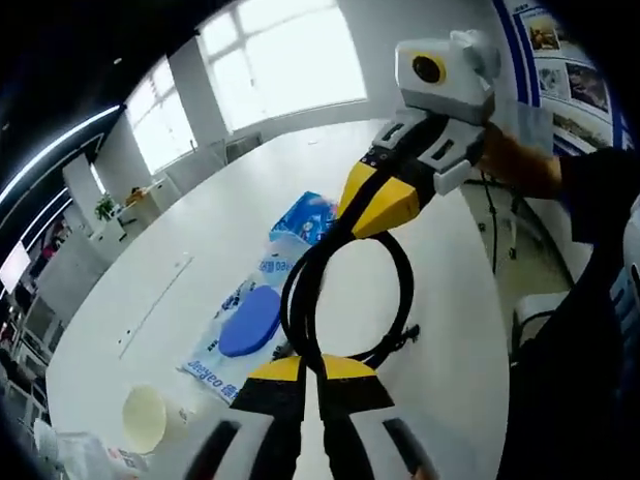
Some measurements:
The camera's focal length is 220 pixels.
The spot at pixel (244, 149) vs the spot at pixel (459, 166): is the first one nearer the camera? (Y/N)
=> N
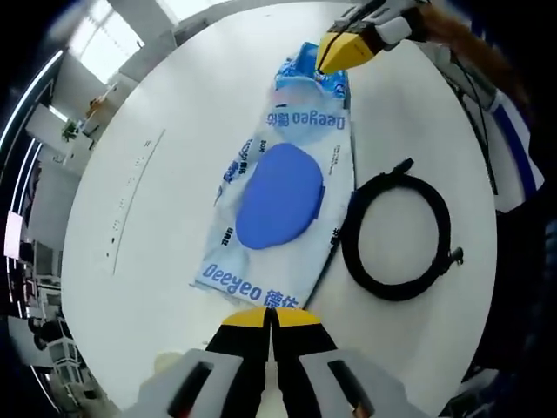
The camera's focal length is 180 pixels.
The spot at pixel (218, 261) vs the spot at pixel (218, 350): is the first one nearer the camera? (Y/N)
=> N
